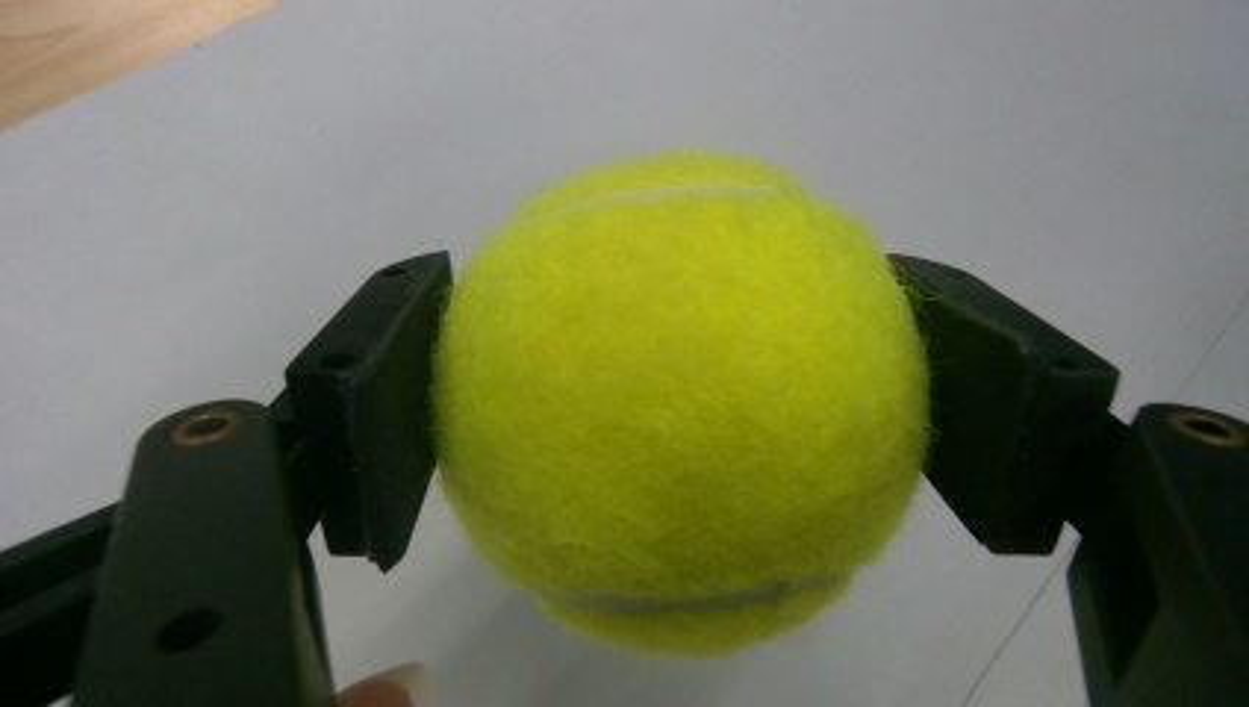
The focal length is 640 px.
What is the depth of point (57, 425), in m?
0.160
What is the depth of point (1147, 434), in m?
0.070
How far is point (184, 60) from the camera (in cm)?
20.8
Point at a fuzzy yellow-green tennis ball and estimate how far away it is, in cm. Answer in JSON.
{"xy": [681, 378], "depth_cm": 7.5}
